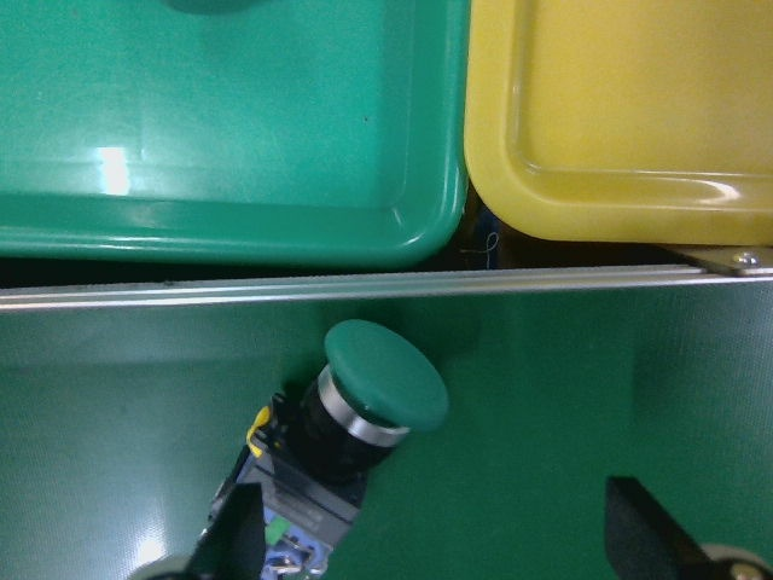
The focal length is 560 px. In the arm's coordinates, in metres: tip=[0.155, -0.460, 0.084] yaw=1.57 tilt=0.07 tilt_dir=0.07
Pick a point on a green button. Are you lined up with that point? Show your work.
Green button: pixel (361, 410)
Going straight down, the gripper lands at: (425, 455)
Gap right in the image ≈ -0.018 m
Gap up in the image ≈ 0.024 m
Image right, in the arm's axes = (cos(yaw), sin(yaw)) = (cos(1.57), sin(1.57)) = (0.001, 1.000)
Image up, in the arm's axes = (-sin(yaw), cos(yaw)) = (-1.000, 0.001)
Move = gap right * image right + gap up * image up = -0.018 * (0.001, 1.000) + 0.024 * (-1.000, 0.001) = (-0.024, -0.018) m
Target = tip + move = (0.155, -0.460) + (-0.024, -0.018) = (0.131, -0.478) m
Distance to move = sqrt((-0.024)^2 + (-0.018)^2) = 0.030 m
Lined up (within 0.02 m)? 0.030 >= 0.02, so no
